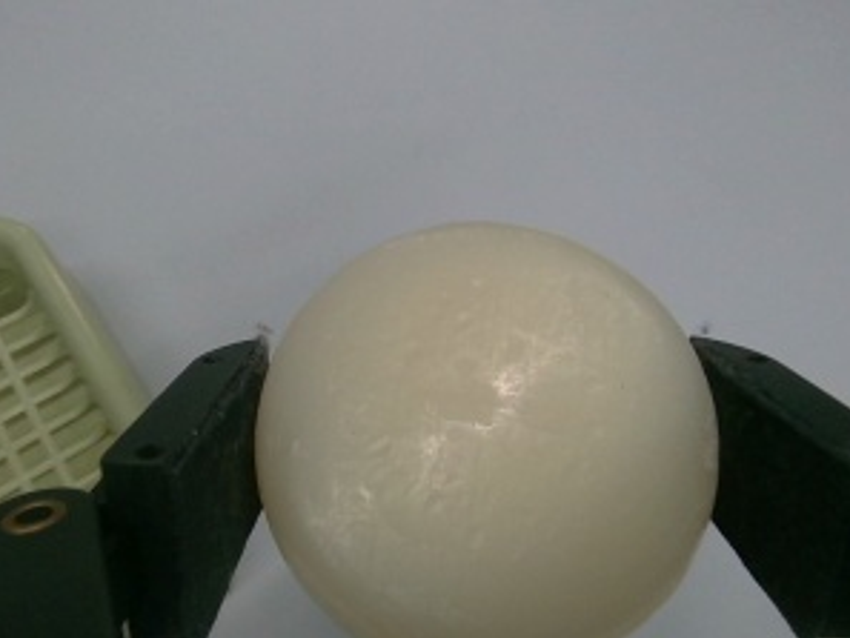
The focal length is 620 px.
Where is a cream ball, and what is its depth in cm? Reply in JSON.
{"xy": [485, 421], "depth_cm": 7.3}
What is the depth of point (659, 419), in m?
0.076
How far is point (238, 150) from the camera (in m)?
0.239
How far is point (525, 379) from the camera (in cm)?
7.5
